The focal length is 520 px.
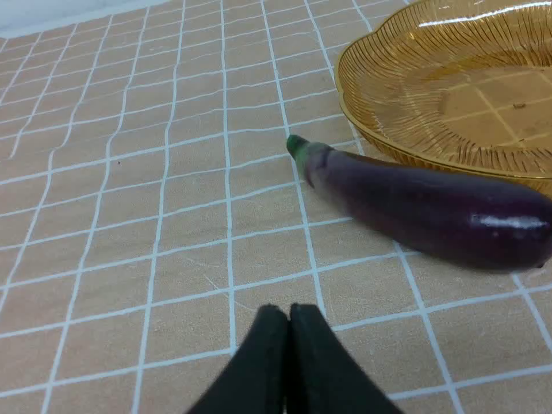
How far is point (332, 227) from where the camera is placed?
1.022 feet

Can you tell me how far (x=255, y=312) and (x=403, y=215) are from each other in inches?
3.64

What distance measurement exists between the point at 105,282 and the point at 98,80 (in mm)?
294

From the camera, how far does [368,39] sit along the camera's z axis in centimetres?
41.4

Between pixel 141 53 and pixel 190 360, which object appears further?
pixel 141 53

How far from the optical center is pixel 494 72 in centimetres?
40.3

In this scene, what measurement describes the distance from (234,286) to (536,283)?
0.511ft

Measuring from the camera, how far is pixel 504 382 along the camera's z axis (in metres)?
0.222

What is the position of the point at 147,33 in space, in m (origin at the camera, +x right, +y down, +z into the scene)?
(-0.151, -0.204, 0.614)

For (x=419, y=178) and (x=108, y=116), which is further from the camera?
(x=108, y=116)

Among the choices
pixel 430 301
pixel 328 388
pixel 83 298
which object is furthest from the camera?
pixel 83 298

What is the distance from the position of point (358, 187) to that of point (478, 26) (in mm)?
225

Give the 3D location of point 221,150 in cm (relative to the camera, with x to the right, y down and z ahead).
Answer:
(-4.2, -4.4, 39.9)

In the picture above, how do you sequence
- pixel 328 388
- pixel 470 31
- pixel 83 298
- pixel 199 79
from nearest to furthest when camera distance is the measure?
pixel 328 388, pixel 83 298, pixel 470 31, pixel 199 79

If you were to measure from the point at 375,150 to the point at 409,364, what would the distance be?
6.51 inches

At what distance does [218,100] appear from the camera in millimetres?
461

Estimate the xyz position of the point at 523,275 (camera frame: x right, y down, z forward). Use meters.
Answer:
(0.123, 0.034, 0.259)

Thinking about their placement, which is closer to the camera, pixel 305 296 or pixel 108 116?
pixel 305 296

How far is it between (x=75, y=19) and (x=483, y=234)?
0.640 metres

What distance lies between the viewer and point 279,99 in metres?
0.441

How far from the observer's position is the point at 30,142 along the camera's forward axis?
464mm

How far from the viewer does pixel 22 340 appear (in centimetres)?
29.3

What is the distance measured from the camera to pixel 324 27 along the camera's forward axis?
1.748 ft
